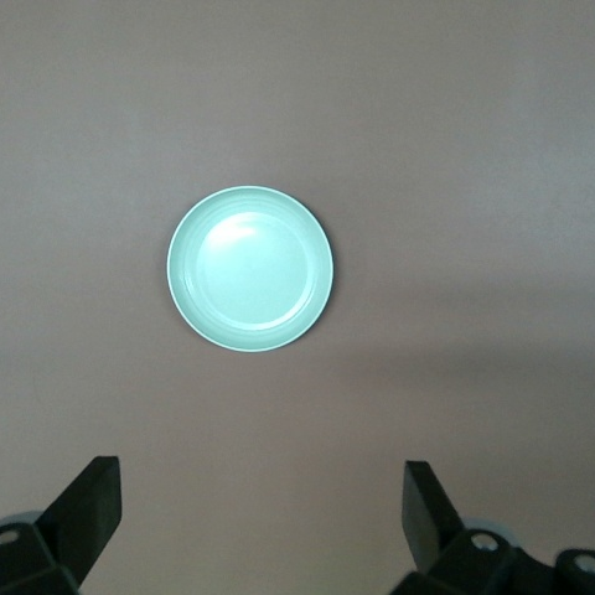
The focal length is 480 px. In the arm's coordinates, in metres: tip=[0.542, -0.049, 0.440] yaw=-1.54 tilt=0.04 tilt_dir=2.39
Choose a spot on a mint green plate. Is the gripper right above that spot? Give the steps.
Mint green plate: at (249, 267)
Going straight down, the gripper lands at: (295, 312)
Gap right in the picture ≈ -0.055 m
Gap up in the picture ≈ 0.057 m
Picture right, in the arm's axes = (cos(yaw), sin(yaw)) = (cos(-1.54), sin(-1.54)) = (0.031, -1.000)
Picture up, in the arm's axes = (-sin(yaw), cos(yaw)) = (1.000, 0.031)
Move = gap right · picture right + gap up · picture up = -0.055 · (0.031, -1.000) + 0.057 · (1.000, 0.031) = (0.055, 0.057) m
New position = tip + move = (0.542, -0.049) + (0.055, 0.057) = (0.597, 0.008) m
Distance to move = √(0.055² + 0.057²) = 0.079 m
Lined up (within 0.02 m)? 0.079 ≥ 0.02, so no
